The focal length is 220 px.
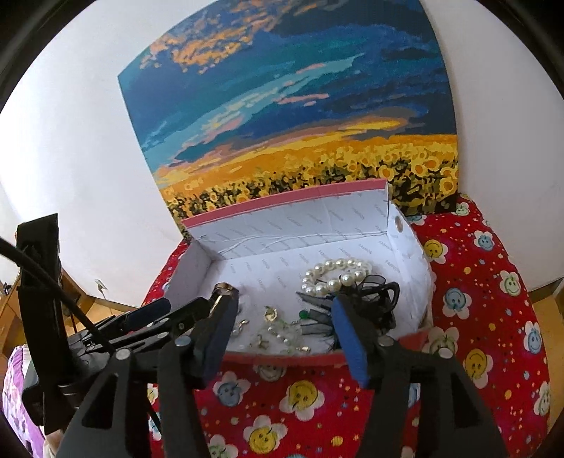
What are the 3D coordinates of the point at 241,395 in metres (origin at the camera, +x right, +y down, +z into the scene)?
(-0.040, 0.147, 0.169)

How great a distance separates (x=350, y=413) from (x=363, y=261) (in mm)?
171

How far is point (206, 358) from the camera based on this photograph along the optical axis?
0.229 ft

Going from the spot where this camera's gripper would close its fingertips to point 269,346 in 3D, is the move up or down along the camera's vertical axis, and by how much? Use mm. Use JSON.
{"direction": "down", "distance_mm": 68}

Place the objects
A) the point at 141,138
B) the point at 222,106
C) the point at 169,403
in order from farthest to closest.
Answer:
the point at 141,138 > the point at 222,106 > the point at 169,403

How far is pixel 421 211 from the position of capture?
10.66 inches

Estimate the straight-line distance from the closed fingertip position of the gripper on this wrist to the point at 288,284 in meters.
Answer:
0.129

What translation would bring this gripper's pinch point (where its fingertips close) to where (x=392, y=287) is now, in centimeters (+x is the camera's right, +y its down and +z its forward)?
(9.1, 0.0, 3.4)

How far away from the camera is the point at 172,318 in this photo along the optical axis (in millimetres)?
129

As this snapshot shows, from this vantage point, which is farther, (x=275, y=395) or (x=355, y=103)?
(x=355, y=103)

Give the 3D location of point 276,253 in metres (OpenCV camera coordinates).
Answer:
(-0.009, 0.013, 0.308)

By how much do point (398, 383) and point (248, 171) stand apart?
30.3 cm

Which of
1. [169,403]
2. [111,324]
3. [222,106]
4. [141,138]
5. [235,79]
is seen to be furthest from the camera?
[141,138]

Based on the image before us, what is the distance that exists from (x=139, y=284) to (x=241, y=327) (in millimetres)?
778

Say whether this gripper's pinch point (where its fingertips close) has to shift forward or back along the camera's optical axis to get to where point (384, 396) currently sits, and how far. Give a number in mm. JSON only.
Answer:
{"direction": "back", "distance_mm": 82}

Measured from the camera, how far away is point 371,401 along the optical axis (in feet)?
0.435

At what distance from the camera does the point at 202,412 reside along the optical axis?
0.527ft

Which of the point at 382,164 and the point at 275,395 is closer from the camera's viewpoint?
the point at 275,395

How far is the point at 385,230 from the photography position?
0.261m

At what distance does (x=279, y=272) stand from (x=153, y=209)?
14.45 inches

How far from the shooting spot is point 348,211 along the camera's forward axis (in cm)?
24.7

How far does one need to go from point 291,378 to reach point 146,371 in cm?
14.8

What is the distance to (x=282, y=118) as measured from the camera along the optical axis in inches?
9.62

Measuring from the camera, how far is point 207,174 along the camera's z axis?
0.316 meters

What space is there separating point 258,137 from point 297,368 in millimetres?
278

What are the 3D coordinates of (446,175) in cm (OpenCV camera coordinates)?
(22.9, -9.6, 22.8)

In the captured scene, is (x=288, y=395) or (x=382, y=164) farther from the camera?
(x=382, y=164)
